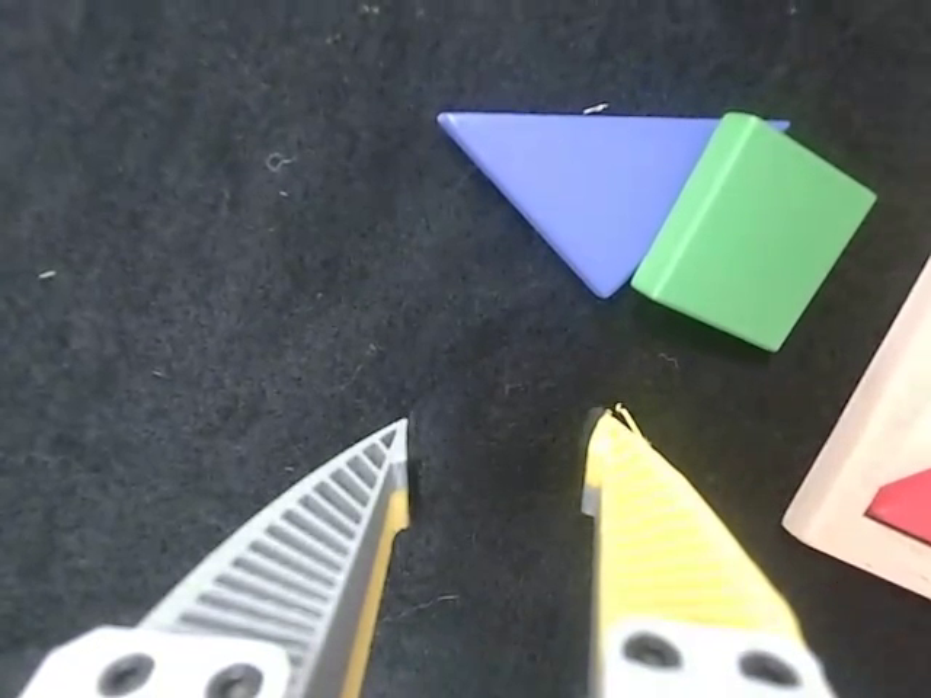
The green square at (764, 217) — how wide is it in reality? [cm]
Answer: That'd be about 3.1 cm.
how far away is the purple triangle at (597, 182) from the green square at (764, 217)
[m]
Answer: Looks like 0.030 m.
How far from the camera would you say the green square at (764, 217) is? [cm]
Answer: 11.9 cm or so.
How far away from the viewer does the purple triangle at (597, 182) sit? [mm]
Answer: About 125 mm.
